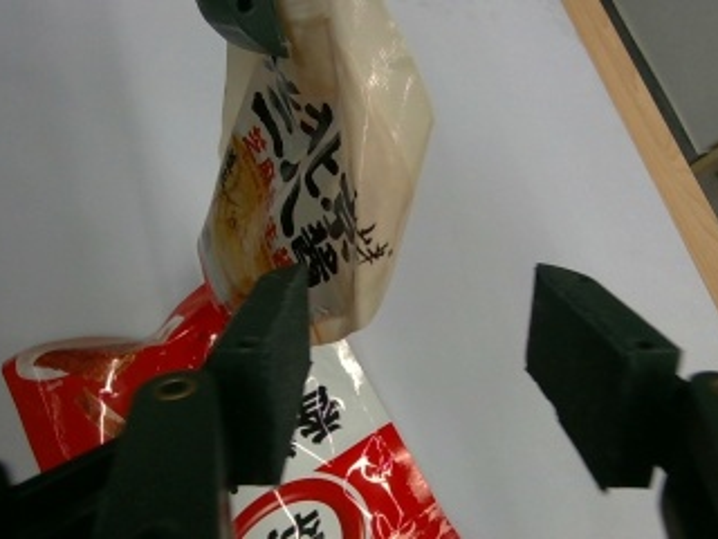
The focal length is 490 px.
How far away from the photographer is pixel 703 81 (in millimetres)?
1274

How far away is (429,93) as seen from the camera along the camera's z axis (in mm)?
379

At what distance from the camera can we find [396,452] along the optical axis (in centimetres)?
26.7

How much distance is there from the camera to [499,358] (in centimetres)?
30.7

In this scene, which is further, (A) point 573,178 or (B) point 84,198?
(A) point 573,178

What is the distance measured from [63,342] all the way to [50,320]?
0.065 ft

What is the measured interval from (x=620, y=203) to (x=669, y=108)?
4.180 ft

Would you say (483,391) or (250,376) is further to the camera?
(483,391)

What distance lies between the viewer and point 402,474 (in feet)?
0.862

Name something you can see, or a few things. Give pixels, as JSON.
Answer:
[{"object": "spouted pouch", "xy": [319, 178]}]

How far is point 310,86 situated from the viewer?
8.8 centimetres

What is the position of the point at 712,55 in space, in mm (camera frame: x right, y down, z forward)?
(935, -567, 1240)

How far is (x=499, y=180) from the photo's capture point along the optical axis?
0.364 m

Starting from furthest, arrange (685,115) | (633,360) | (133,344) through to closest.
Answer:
(685,115) > (133,344) > (633,360)

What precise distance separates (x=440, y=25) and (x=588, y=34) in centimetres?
18.8

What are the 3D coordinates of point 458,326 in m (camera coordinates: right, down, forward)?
(0.064, 0.036, 0.308)

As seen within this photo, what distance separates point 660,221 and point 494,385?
22.3cm

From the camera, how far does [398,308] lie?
0.990ft
